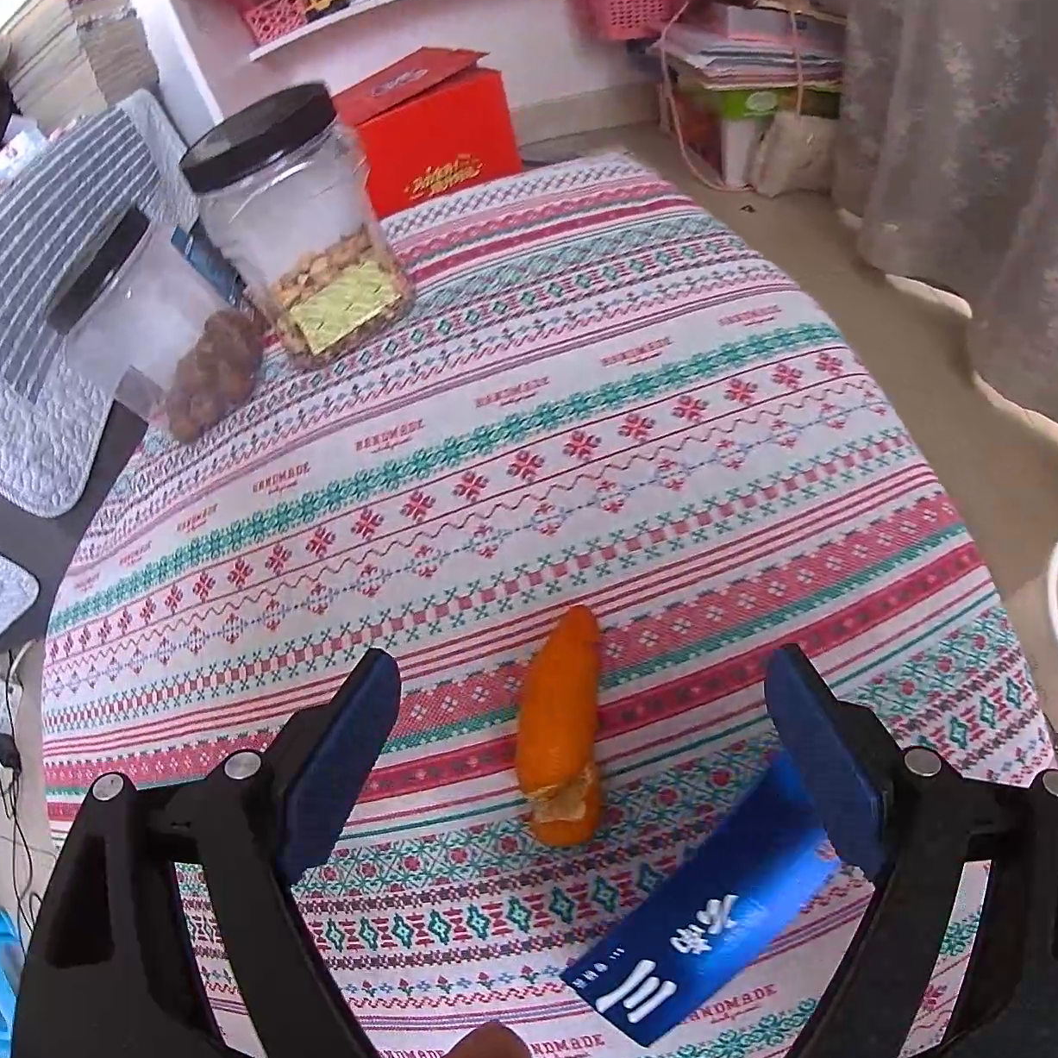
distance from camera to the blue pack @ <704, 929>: 4.4 in
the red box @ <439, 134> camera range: 22.8 in
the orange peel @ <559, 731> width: 1.1 in
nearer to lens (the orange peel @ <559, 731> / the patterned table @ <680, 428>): the orange peel
